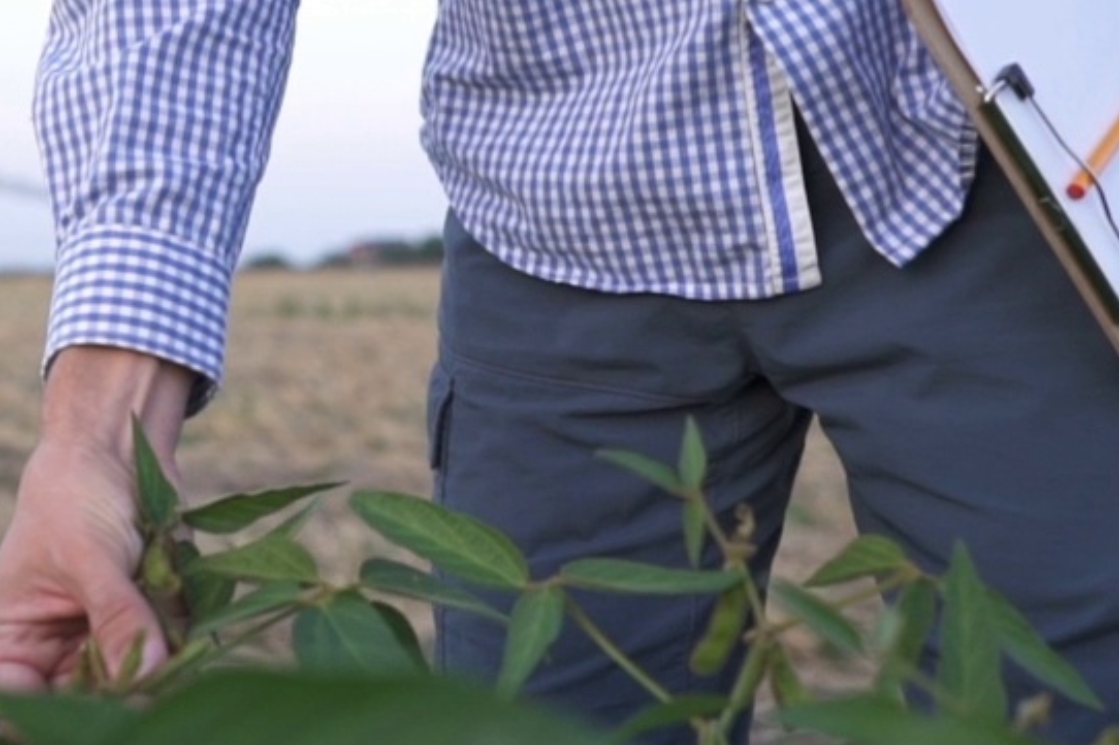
### Report the depth value at the shirt cuff seen at (141, 300).
A: 2.46 m
B: 1.22 m
B

### Please tell me the depth of the gray trousers as seen from the camera.
A: 1.43 m
B: 0.78 m
A

### Give me the range from the camera to the clipboard.
A: 1.38 m
B: 0.78 m
C: 0.25 m
D: 0.44 m
A

